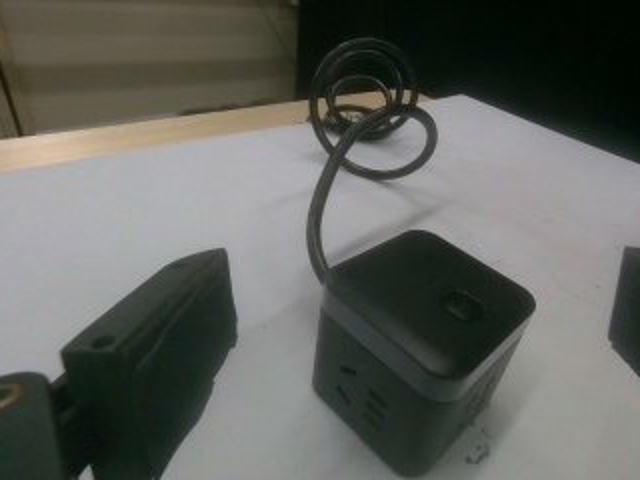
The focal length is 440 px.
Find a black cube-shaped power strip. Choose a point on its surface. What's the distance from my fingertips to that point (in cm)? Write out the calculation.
Where the fingertips would meet: at (417, 269), depth ≈ 11.4 cm
Black cube-shaped power strip: at (425, 315), depth ≈ 13.9 cm
Forward = object depth − fingertip depth = 13.9 − 11.4 = 2.5 cm
Right of the fingertips ≈ 0.5 cm
Down from the fingertips ≈ 1.6 cm
Total distance = √(forward² + right² + down²) = √(2.5² + 0.5² + 1.6²) = 3.0 cm
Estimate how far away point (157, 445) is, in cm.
6.7
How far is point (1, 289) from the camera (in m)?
0.190
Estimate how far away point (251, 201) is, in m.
0.283
